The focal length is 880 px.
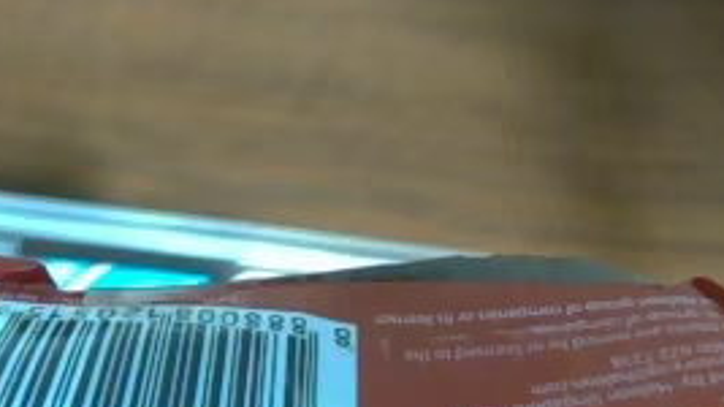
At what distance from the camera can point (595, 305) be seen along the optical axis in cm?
7.9

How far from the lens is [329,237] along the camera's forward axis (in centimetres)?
31.3

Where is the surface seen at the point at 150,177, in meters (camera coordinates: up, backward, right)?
(0.009, -0.320, -0.077)

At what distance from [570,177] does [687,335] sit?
0.24m

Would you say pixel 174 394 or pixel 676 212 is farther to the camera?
pixel 676 212

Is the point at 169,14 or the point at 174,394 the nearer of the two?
the point at 174,394

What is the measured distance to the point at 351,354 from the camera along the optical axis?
0.226ft

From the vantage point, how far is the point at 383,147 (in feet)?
1.04

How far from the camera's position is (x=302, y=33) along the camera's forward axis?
32.3 centimetres

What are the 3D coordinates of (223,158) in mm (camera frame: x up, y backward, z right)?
(15, -319, -50)

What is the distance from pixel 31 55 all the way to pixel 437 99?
150 mm

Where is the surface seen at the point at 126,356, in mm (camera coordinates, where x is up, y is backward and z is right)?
(-12, -65, -18)

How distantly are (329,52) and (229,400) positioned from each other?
0.27 meters

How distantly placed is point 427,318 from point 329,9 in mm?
261

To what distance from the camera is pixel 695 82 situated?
31.4 centimetres

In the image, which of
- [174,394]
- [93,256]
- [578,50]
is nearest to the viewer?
[174,394]

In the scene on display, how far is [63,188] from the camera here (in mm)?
321

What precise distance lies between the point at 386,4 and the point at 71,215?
134mm

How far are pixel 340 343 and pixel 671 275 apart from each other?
0.26 metres

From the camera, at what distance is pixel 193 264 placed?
0.988 ft

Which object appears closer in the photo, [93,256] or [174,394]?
[174,394]

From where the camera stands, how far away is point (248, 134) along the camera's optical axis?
32.0 cm

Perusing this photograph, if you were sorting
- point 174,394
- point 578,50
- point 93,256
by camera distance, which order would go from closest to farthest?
point 174,394, point 93,256, point 578,50
